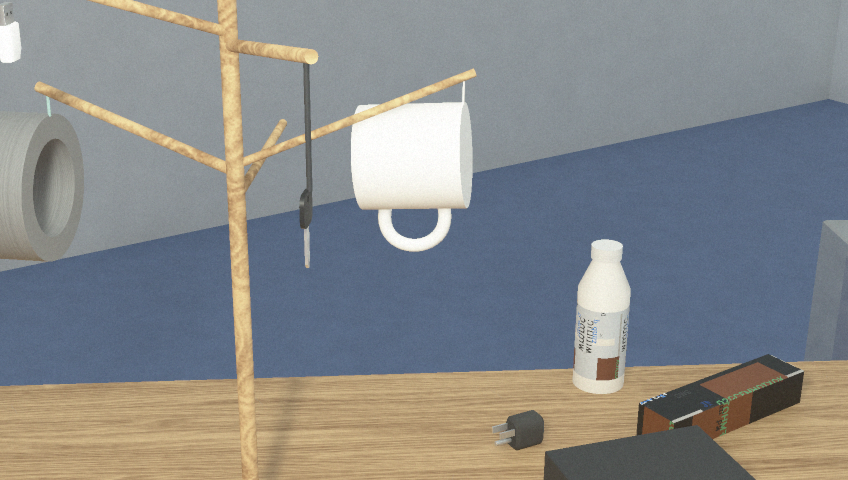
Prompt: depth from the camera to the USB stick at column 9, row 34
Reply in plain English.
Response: Depth: 28.2 in.

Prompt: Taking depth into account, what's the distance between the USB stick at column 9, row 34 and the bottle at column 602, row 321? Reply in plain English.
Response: Best guess: 26.1 in.

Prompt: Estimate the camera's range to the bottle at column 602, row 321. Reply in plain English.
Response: The camera is 47.0 in from the bottle at column 602, row 321.

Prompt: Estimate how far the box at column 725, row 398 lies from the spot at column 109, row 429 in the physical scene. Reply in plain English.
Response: Looks like 22.6 in.

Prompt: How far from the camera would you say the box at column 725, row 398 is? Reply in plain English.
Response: About 45.0 in from the camera.

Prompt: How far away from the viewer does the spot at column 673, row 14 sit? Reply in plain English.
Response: That's 164.0 in.

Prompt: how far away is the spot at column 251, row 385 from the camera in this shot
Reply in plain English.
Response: I'd say 36.8 in.

